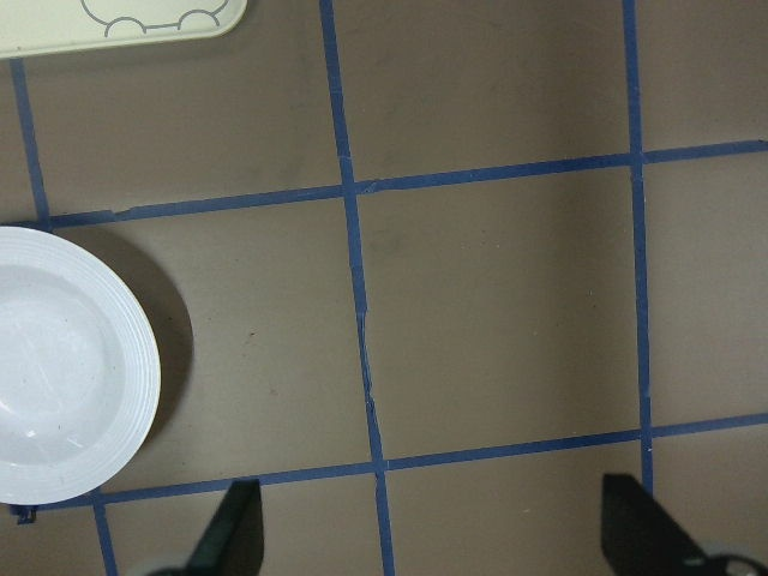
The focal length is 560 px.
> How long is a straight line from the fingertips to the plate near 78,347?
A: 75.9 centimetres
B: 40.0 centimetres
B
